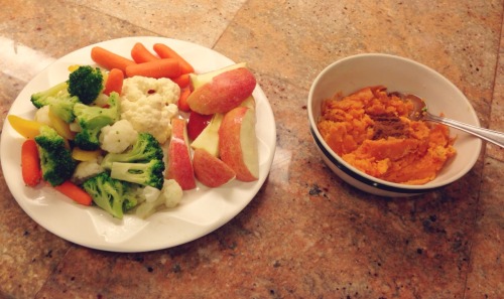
* **the mashed sweet potato near (384, 136) real-world length:** 125 mm
* **width across the white bowl near (404, 84):** 172 mm
* **the apple slice near (240, 143) length:** 64 mm
* **point-to-point distance the broccoli floret near (137, 151)–the apple slice near (240, 143):** 89 mm
* **the broccoli floret near (137, 151) depth estimate:** 532 mm
* **true width of the apple slice near (240, 143):** 33 mm
* **camera depth of the white bowl near (404, 84):** 610 mm
